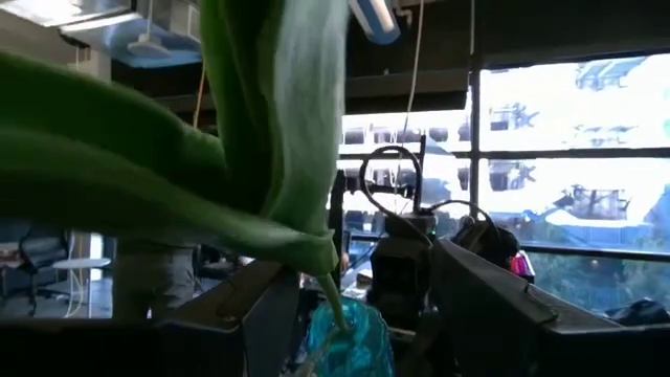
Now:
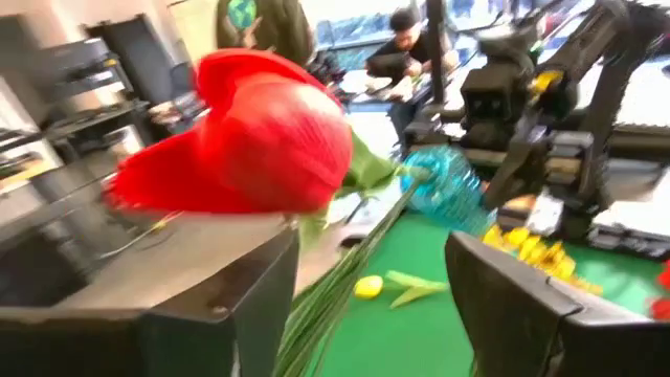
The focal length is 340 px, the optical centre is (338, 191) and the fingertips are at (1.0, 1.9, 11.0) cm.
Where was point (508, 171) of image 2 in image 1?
[421, 347]
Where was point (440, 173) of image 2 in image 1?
[357, 329]
